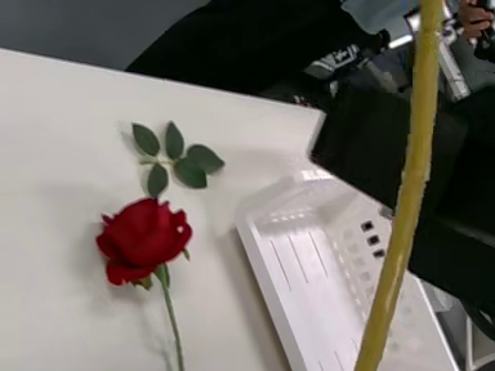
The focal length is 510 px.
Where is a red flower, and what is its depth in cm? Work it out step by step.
Pixel: (134, 242)
Edges: (105, 255), (186, 221)
Span in the image = √((186 − 105)² + (255 − 221)²) = 88 px
Physical span ≈ 8.2 cm
Depth = focal length × physical span / span in the image = 510 × 8.2 / 88 = 47.5 cm
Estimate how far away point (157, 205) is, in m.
0.488
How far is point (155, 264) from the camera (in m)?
0.476
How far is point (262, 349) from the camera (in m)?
0.617
